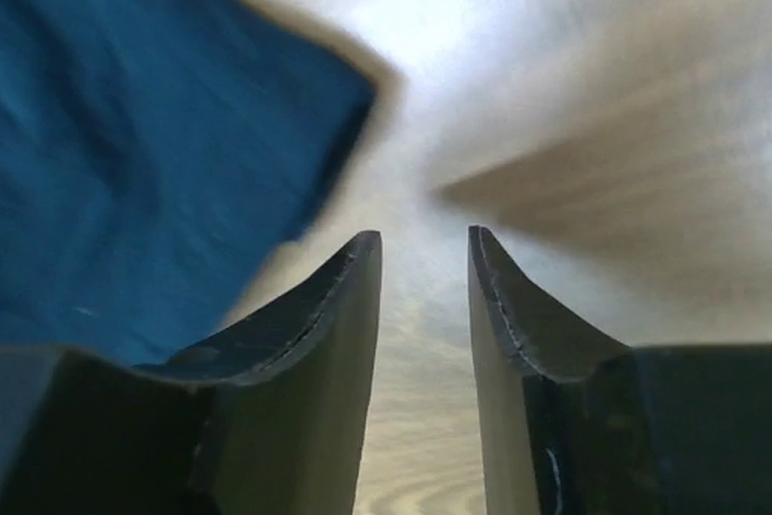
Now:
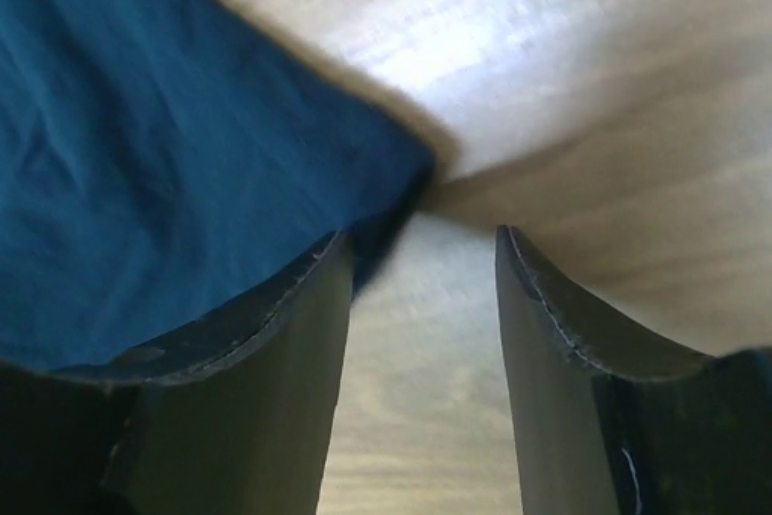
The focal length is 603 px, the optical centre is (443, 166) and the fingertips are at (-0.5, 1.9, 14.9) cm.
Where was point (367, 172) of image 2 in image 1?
[310, 105]
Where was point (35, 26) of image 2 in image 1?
out of view
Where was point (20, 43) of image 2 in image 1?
out of view
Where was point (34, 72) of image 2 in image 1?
out of view
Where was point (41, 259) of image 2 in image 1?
out of view
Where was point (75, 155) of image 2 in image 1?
[24, 106]
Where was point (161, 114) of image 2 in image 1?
[109, 61]
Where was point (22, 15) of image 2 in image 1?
out of view
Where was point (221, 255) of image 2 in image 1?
[175, 199]
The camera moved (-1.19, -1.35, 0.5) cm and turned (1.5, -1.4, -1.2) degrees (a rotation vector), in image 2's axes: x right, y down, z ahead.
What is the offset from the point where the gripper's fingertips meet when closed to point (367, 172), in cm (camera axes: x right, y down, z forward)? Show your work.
Same point in image 1: (310, 105)
Lens distortion: small
Corrected for the turn = (310, 105) rotated by (-1.5, 1.4, 1.2) degrees = (327, 119)
Disparity in y = 119 - 172 = -53 px
Pixels from centre = 119 - 166 = -47 px
Depth = (focal length · move down - pixels from centre · move ahead) / disparity = (603 · (-1.35) - (-47) · 0.5) / (-53) = (-814.05 - (-23.5)) / (-53) = -790.55 / (-53) = 14.9 cm
Right of the camera = (x - centre x) · depth / focal length = (367 - 443) · 14.9 / 603 = -1.9 cm
Down from the camera = (y - centre y) · depth / focal length = (172 - 166) · 14.9 / 603 = 0.1 cm
From the fingertips = (right, down, depth) - fingertips = (-1.9, 0.1, 14.9) - (-0.5, 1.9, 14.9) = (-1.4, -1.8, 0.0) cm
Would closing now pinch that exact spot? maybe
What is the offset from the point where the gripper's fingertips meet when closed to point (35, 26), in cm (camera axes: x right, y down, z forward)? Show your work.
Same point in image 1: out of view, so can't triangulate
Depth ≈ 18.7 cm
Right of the camera ≈ -12.8 cm
Down from the camera ≈ -4.4 cm
From the fingertips = (right, down, depth) - fingertips = (-12.8, -4.4, 18.7) - (-0.5, 1.9, 14.9) = (-12.3, -6.3, 3.8) cm
Would closing now pinch that exact spot? no
